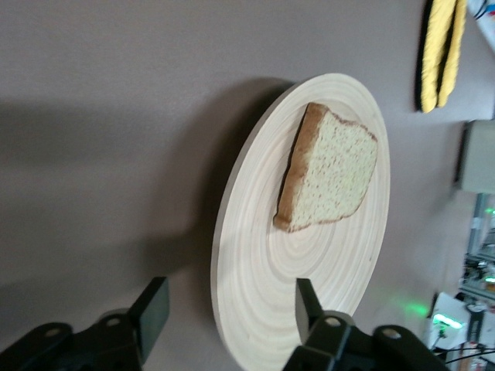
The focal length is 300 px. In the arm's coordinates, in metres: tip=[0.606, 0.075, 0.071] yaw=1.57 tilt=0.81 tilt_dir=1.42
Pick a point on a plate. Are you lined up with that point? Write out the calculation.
Plate: at (258, 260)
Spot straight below the gripper: (158, 261)
Gap right in the image ≈ 0.091 m
Gap up in the image ≈ -0.026 m
Image right, in the arm's axes = (cos(yaw), sin(yaw)) = (cos(1.57), sin(1.57)) = (0.001, 1.000)
Image up, in the arm's axes = (-sin(yaw), cos(yaw)) = (-1.000, 0.001)
Move = gap right · image right + gap up · image up = 0.091 · (0.001, 1.000) + (-0.026) · (-1.000, 0.001) = (0.026, 0.091) m
Target = tip + move = (0.606, 0.075) + (0.026, 0.091) = (0.632, 0.166) m
Length of the move = √(0.026² + 0.091²) = 0.095 m
Lined up (within 0.02 m)? 0.095 ≥ 0.02, so no
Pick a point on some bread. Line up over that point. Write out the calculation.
Bread: at (336, 150)
Spot straight below the gripper: (158, 261)
Gap right in the image ≈ 0.171 m
Gap up in the image ≈ 0.071 m
Image right, in the arm's axes = (cos(yaw), sin(yaw)) = (cos(1.57), sin(1.57)) = (0.001, 1.000)
Image up, in the arm's axes = (-sin(yaw), cos(yaw)) = (-1.000, 0.001)
Move = gap right · image right + gap up · image up = 0.171 · (0.001, 1.000) + 0.071 · (-1.000, 0.001) = (-0.071, 0.171) m
Target = tip + move = (0.606, 0.075) + (-0.071, 0.171) = (0.535, 0.246) m
Length of the move = √((-0.071)² + 0.171²) = 0.185 m
Lined up already (within 0.02 m)? 0.185 ≥ 0.02, so no
